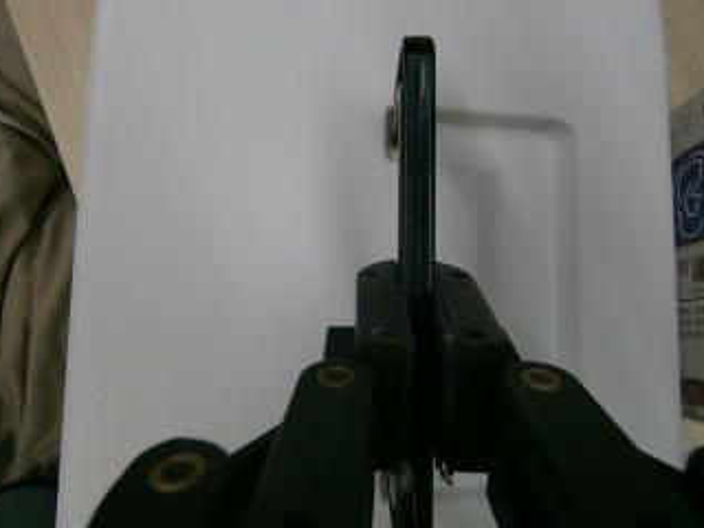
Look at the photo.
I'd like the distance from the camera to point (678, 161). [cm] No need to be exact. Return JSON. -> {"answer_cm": 20}
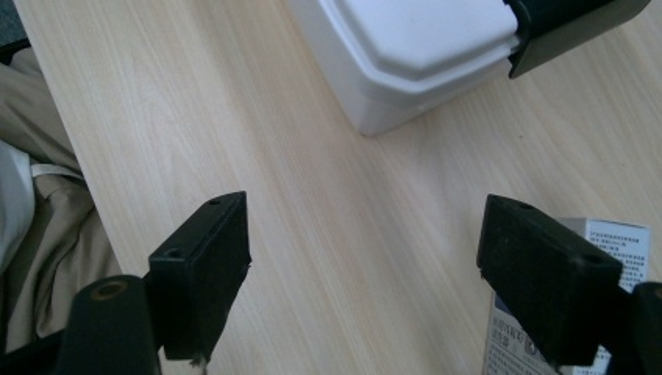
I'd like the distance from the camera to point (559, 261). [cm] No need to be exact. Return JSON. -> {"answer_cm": 7}
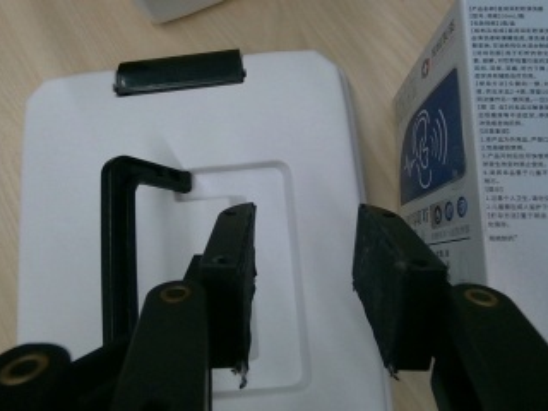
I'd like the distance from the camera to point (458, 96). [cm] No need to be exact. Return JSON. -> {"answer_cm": 14}
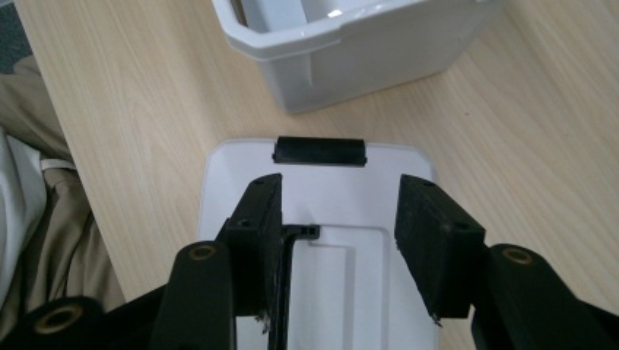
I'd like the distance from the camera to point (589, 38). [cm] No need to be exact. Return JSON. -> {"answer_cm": 28}
